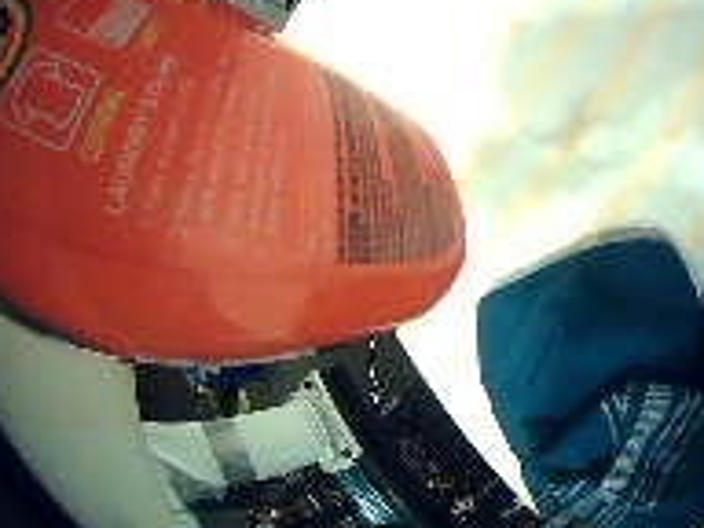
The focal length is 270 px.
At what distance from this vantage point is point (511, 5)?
0.579ft

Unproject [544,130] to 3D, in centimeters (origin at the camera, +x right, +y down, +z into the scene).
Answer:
(17.0, -11.1, 18.3)

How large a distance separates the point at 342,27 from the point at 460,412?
2.360 ft

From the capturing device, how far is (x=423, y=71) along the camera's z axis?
29.1 centimetres

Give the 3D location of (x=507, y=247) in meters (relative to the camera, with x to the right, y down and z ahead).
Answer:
(0.141, -0.008, 0.230)

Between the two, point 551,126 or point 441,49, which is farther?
point 441,49

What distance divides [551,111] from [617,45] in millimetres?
93

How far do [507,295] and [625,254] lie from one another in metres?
0.094

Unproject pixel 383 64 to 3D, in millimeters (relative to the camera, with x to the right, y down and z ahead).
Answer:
(35, -309, 356)

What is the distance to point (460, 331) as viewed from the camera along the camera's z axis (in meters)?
0.281

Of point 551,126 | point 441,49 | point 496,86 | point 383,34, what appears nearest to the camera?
point 551,126

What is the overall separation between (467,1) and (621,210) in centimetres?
32.3

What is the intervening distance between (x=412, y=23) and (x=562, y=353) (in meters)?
0.452

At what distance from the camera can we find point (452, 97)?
26.0 centimetres

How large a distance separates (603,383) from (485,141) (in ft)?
0.768

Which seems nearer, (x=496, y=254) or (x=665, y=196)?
(x=665, y=196)

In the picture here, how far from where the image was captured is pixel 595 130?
146mm

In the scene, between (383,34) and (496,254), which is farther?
(383,34)

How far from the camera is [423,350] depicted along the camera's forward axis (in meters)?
0.326

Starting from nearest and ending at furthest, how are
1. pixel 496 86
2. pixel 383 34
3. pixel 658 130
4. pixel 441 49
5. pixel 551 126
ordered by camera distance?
pixel 658 130 < pixel 551 126 < pixel 496 86 < pixel 441 49 < pixel 383 34

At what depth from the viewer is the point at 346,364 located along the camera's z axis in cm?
44.3

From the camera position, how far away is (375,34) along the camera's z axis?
37.1cm

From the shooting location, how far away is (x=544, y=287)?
0.539ft
